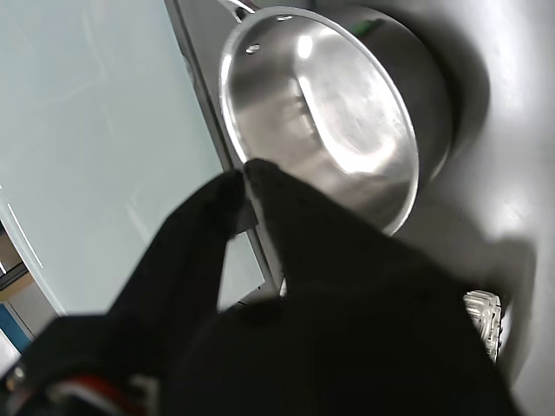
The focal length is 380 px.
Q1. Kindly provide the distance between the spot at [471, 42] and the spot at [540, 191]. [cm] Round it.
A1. ~14 cm.

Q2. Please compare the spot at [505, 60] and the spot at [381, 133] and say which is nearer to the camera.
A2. The spot at [505, 60].

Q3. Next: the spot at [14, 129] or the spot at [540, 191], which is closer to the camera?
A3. The spot at [540, 191].

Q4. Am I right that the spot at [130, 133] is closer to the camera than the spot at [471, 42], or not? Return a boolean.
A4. False

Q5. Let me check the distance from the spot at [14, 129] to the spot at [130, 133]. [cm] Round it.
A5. ~19 cm.

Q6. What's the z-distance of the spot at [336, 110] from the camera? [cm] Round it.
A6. ~38 cm.

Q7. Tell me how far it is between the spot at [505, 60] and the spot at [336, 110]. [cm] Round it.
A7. ~19 cm.

